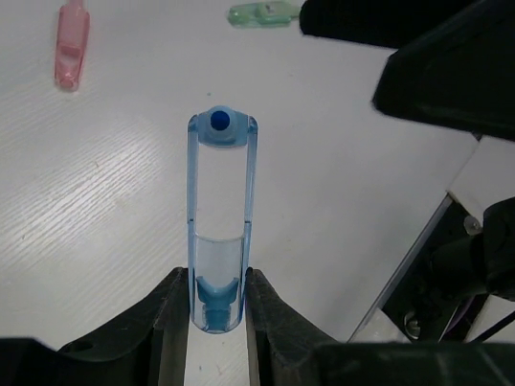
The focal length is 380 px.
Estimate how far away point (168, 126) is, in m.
0.366
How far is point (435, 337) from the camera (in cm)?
40.5
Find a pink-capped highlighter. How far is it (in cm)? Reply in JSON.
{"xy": [73, 28], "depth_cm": 34.3}
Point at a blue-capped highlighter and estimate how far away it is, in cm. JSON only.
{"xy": [217, 262], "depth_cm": 14.0}
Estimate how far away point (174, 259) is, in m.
0.332
